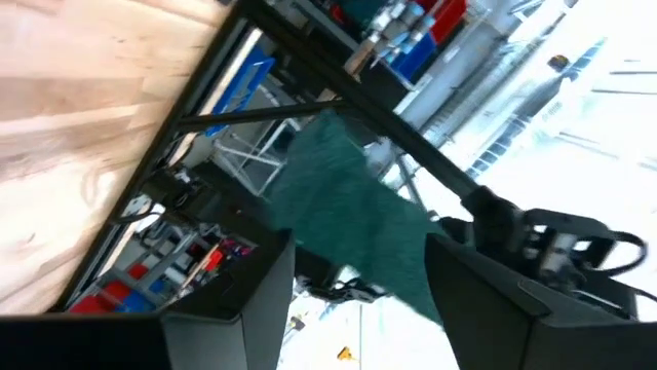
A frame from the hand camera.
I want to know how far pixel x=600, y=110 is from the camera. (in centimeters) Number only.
306.6
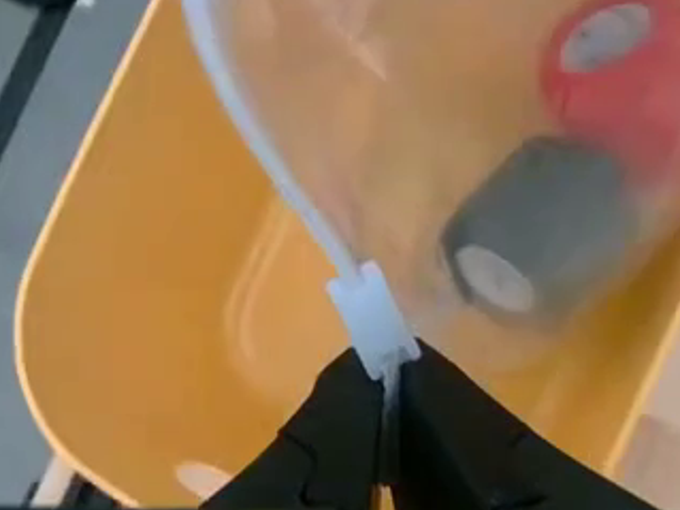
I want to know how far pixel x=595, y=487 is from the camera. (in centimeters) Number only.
6.2
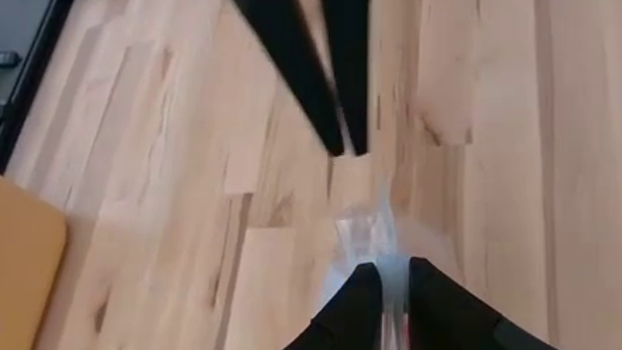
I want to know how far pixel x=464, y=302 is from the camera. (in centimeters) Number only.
7.8
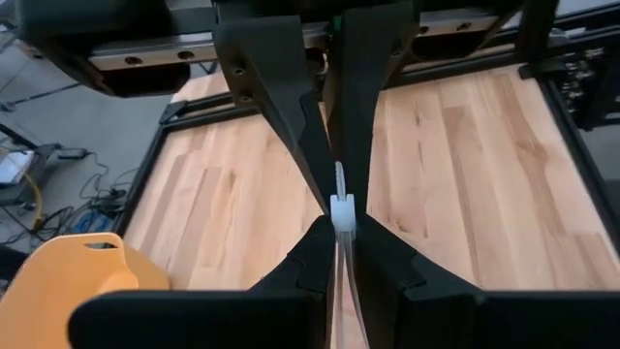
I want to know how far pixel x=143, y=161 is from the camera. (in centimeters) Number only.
67.6
